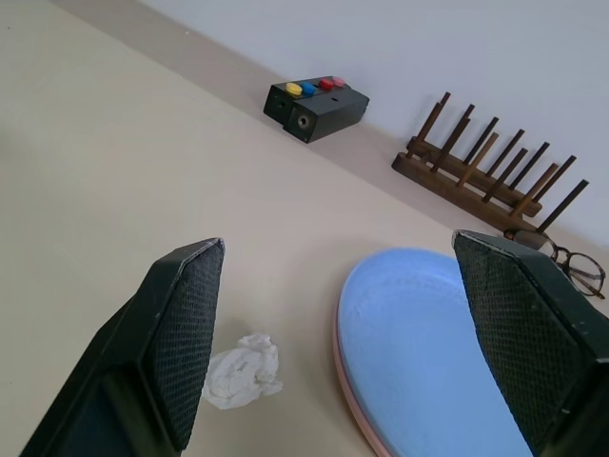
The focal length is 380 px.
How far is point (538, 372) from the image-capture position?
0.066 m

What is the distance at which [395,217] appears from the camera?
1.329 ft

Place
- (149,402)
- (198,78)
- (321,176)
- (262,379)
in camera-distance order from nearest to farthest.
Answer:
(149,402)
(262,379)
(321,176)
(198,78)

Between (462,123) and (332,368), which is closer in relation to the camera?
(332,368)

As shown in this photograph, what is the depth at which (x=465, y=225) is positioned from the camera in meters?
0.452

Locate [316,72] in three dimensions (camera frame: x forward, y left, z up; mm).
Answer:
(599, -32, 251)

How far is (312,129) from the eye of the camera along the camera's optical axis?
1.502 ft

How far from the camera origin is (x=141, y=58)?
19.06 inches

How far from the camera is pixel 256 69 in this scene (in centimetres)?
61.1

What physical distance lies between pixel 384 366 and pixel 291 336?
0.197ft

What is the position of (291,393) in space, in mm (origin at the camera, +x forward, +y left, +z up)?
(209, 3, -92)

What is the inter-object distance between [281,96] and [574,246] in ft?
1.494

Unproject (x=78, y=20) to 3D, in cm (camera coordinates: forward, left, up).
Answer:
(50.5, 29.7, 28.5)

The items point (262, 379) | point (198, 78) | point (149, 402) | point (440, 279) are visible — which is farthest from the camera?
point (198, 78)

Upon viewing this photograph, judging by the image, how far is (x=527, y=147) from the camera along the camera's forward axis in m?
0.522

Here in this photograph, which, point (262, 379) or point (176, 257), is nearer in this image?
point (176, 257)

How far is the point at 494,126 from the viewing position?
0.528m

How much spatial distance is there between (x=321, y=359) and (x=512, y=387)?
0.168 m

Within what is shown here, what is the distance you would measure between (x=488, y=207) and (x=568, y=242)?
0.513 ft

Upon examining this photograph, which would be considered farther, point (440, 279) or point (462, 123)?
point (462, 123)

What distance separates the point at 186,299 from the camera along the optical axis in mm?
74

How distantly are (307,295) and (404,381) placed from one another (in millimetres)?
85

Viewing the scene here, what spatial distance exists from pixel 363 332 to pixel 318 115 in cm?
29.3
